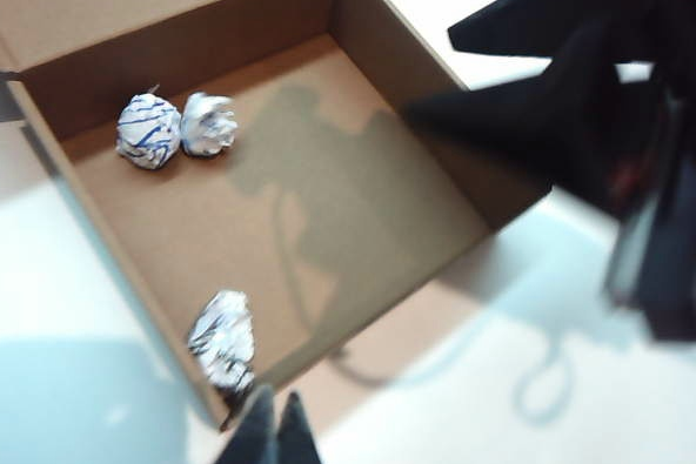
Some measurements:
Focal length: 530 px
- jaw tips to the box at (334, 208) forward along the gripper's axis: 21.2 cm
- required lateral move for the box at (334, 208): right
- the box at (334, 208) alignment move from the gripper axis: 1.0 cm to the right, then 8.1 cm down
